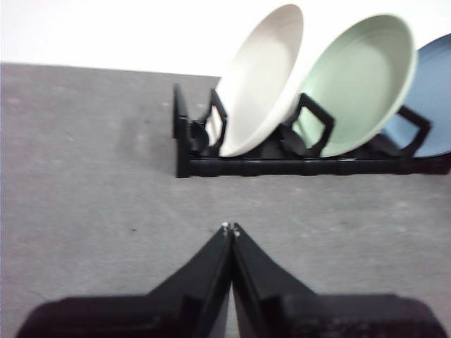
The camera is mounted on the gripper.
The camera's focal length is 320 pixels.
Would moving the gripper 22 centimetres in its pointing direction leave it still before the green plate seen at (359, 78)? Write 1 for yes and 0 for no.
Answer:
1
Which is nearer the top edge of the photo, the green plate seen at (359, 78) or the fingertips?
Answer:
The green plate seen at (359, 78) is nearer the top of the photo than the fingertips.
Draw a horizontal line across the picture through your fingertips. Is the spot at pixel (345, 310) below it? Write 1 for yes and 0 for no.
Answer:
1.
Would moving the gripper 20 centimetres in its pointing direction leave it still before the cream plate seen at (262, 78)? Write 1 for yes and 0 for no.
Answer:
1
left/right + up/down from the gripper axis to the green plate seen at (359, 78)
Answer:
Move the gripper 17.6 centimetres right and 3.5 centimetres up.
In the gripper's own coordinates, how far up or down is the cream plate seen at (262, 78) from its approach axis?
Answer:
In the gripper's own frame, the vertical correction needed to align with the cream plate seen at (262, 78) is 3.7 centimetres up.
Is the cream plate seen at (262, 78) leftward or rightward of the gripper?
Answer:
Right, no doubt.
